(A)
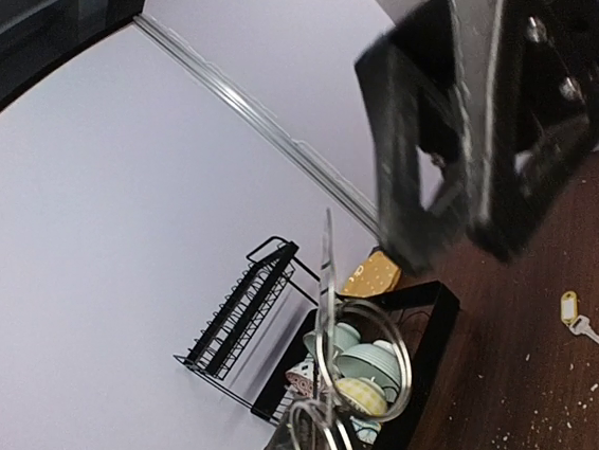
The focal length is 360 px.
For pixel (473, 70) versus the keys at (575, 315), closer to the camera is pixel (473, 70).
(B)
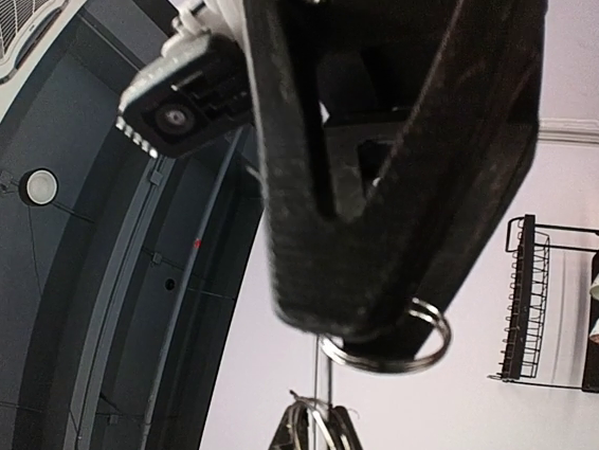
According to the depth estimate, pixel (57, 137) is 200 centimetres from the camera.
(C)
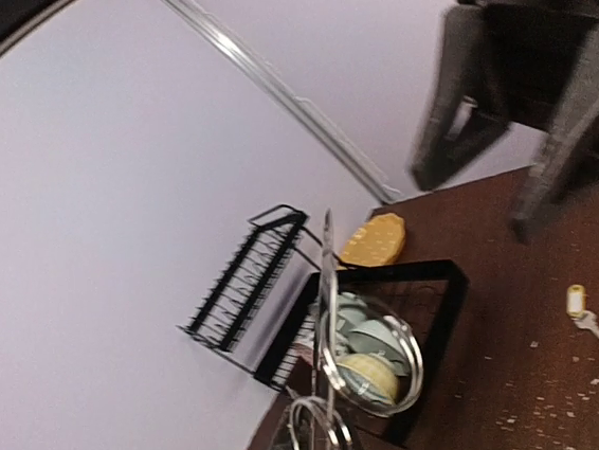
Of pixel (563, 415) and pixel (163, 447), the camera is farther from pixel (163, 447).
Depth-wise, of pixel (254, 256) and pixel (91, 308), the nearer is pixel (91, 308).
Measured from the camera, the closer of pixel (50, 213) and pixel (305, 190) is pixel (50, 213).
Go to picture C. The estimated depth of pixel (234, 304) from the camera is 71 centimetres.
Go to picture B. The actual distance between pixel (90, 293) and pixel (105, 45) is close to 162 centimetres.
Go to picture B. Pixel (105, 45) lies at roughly 185 centimetres from the camera.
